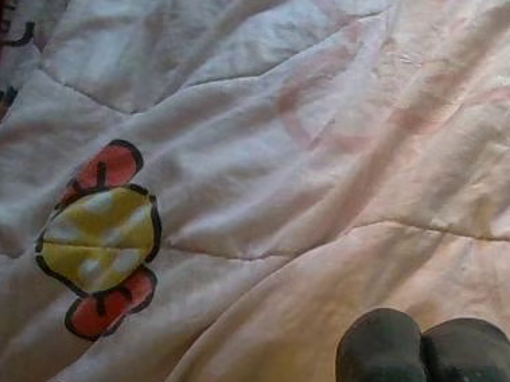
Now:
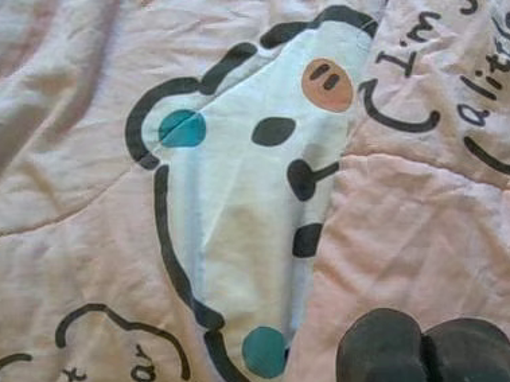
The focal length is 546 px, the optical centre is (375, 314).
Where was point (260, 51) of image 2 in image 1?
out of view
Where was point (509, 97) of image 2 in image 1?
out of view
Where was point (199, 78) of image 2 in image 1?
out of view
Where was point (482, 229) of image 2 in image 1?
out of view
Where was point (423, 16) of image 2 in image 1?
out of view
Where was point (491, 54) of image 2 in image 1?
out of view
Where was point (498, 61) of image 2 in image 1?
out of view
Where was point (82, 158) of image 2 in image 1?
out of view
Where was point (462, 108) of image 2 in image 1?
out of view
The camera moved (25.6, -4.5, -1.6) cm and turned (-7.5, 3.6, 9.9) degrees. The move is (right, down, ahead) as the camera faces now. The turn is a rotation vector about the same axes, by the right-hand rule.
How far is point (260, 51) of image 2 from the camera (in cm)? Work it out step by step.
In image 1: out of view, so can't triangulate
Depth ≈ 30.0 cm
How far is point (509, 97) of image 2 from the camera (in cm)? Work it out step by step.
In image 1: out of view, so can't triangulate
Depth ≈ 24.9 cm
